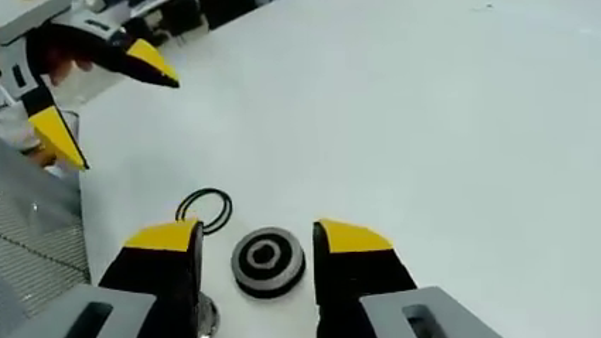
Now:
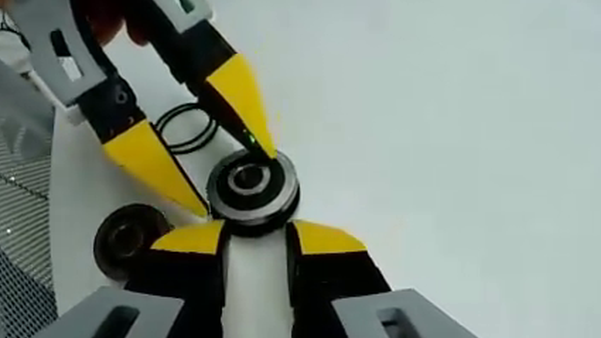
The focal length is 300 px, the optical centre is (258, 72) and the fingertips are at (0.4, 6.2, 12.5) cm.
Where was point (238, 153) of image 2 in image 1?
[253, 233]
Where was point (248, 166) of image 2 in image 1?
[262, 243]
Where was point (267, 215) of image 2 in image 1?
[280, 284]
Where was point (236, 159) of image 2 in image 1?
[253, 238]
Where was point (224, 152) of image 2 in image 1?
[241, 232]
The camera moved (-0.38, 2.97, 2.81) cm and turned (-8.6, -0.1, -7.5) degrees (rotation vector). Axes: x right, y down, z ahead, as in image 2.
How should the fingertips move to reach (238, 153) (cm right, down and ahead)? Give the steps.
Same point in image 1: (253, 233)
Lens distortion: too large to triangulate
Depth by eye ~ 14.2 cm
Right of the camera = (x - centre x) * depth / focal length = (238 - 258) * 14.2 / 300 = -0.9 cm
Down from the camera = (y - centre y) * depth / focal length = (153 - 72) * 14.2 / 300 = 3.8 cm
From the fingertips = (right, down, depth) - fingertips = (-0.9, 3.8, 14.2) - (0.4, 6.2, 12.5) = (-1.3, -2.4, 1.7) cm
Between the fingers? no
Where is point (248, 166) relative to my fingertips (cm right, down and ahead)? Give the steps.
Same point in image 1: (262, 243)
Lens distortion: too large to triangulate
Depth by eye ~ 13.3 cm
Right of the camera = (x - centre x) * depth / focal length = (248 - 258) * 13.3 / 300 = -0.4 cm
Down from the camera = (y - centre y) * depth / focal length = (166 - 72) * 13.3 / 300 = 4.2 cm
From the fingertips = (right, down, depth) - fingertips = (-0.4, 4.2, 13.3) - (0.4, 6.2, 12.5) = (-0.8, -2.0, 0.8) cm
Between the fingers? no
